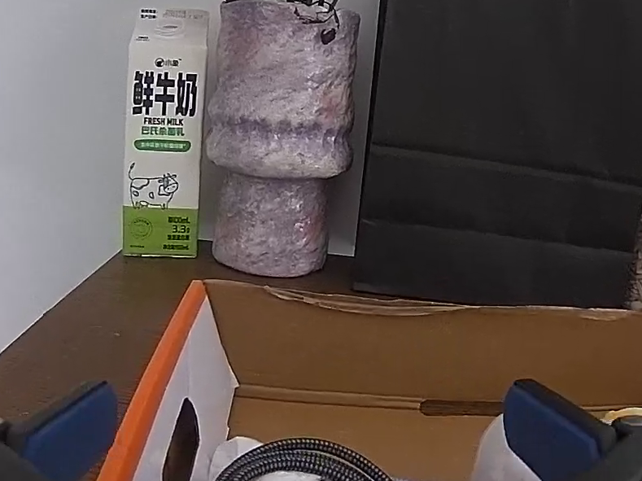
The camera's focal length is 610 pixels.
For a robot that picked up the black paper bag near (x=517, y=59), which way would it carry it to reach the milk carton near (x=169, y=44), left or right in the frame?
Left
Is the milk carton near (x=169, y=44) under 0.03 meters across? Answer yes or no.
No
